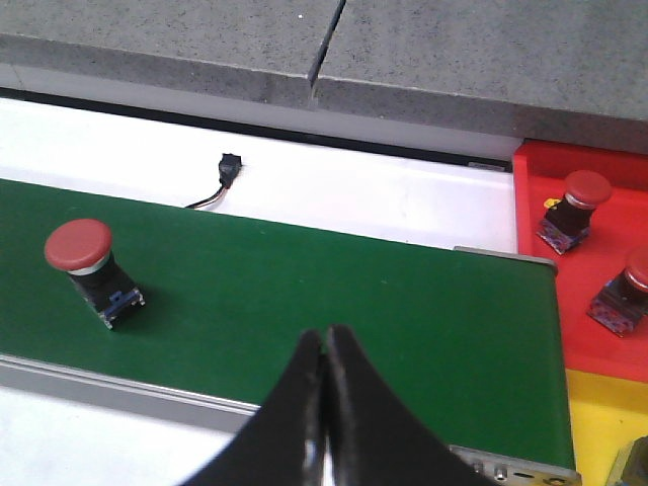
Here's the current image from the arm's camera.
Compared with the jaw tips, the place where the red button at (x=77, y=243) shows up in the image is higher.
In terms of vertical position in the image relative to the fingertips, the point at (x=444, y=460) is further down.
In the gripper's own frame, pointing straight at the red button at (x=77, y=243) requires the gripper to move down.
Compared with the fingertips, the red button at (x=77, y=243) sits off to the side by 14.8 cm to the left.
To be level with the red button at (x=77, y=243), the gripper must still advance 17.6 cm.
